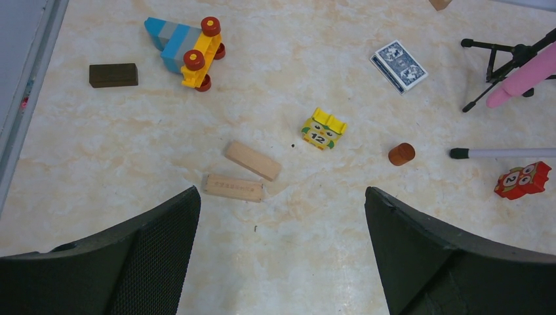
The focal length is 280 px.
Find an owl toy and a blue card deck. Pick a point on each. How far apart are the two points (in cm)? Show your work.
Owl toy: pixel (520, 183), depth ≈ 43.1 cm
Blue card deck: pixel (395, 62), depth ≈ 50.4 cm
Gap across the image ≈ 26.7 cm
Depth gap = 50.4 − 43.1 = 7.3 cm
Distance = √(gap across the image² + depth gap²) = √(26.7² + 7.3²) = 27.7 cm
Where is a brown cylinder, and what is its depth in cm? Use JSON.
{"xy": [402, 153], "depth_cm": 42.8}
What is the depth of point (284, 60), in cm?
48.0
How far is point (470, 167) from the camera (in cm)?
48.0
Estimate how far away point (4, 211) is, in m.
0.329
